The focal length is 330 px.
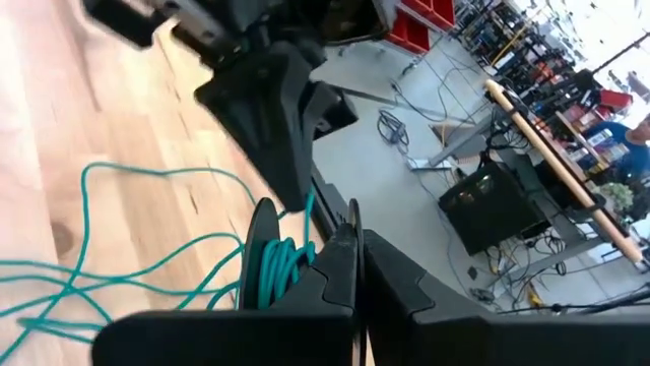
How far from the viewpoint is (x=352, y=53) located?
304.1 cm

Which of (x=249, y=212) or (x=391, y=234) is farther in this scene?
(x=391, y=234)

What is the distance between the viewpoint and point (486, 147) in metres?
2.26

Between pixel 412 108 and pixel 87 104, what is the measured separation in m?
3.19

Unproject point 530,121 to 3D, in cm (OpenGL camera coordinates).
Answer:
(118.5, 36.8, -188.8)

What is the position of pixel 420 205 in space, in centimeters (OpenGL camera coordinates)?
(63.0, -13.9, -218.7)

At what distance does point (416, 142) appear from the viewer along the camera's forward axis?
2.77 meters

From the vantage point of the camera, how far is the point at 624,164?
5.838ft

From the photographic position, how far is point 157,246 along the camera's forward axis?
0.828 feet

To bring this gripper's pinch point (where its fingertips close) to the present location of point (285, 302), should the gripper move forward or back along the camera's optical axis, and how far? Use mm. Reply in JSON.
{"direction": "back", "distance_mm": 49}

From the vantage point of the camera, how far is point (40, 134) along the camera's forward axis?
0.24m

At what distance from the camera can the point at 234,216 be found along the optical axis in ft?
1.02

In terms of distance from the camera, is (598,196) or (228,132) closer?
(228,132)

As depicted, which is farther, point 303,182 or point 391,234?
point 391,234

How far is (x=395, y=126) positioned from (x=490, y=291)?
1384 millimetres

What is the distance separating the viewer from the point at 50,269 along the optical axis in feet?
0.67

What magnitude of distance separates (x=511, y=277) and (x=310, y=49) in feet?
8.22

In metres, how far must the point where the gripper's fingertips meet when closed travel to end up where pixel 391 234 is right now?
1.75

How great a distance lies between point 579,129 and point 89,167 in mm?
2260

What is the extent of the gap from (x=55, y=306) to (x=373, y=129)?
2328mm

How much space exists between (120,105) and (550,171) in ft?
7.39

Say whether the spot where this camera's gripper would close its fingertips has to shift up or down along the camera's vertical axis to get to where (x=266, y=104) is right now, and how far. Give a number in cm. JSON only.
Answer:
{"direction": "up", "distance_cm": 6.1}

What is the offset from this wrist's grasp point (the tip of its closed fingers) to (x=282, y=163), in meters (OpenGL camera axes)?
(-0.033, 0.030, -0.062)

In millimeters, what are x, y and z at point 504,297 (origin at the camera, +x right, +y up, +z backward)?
(1136, -718, -2080)

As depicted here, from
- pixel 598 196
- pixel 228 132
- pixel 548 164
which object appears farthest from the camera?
pixel 548 164

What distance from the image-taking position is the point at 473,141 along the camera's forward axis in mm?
2499

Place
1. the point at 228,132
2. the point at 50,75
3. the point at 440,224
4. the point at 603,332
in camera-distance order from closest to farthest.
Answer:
the point at 603,332
the point at 228,132
the point at 50,75
the point at 440,224
